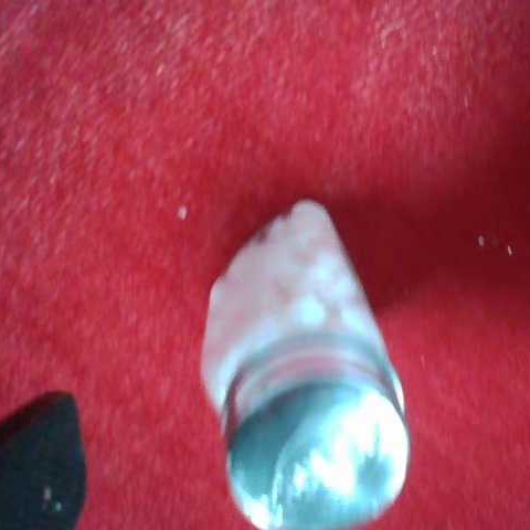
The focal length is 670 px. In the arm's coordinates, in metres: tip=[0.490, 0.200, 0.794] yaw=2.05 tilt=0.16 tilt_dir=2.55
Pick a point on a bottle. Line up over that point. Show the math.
Bottle: at (304, 364)
Where the gripper would land: (356, 432)
Gap right in the picture ~ -0.009 m
Gap up in the picture ~ 0.015 m
Picture right, in the arm's axes = (cos(yaw), sin(yaw)) = (cos(2.05), sin(2.05)) = (-0.461, 0.887)
Picture up, in the arm's axes = (-sin(yaw), cos(yaw)) = (-0.887, -0.461)
Move = gap right * picture right + gap up * picture up = -0.009 * (-0.461, 0.887) + 0.015 * (-0.887, -0.461) = (-0.009, -0.015) m
Goal = tip + move = (0.490, 0.200) + (-0.009, -0.015) = (0.481, 0.185) m
Distance to move = sqrt((-0.009)**2 + (-0.015)**2) = 0.017 m
Lined up before the move (within 0.02 m)? 0.017 < 0.02, so yes
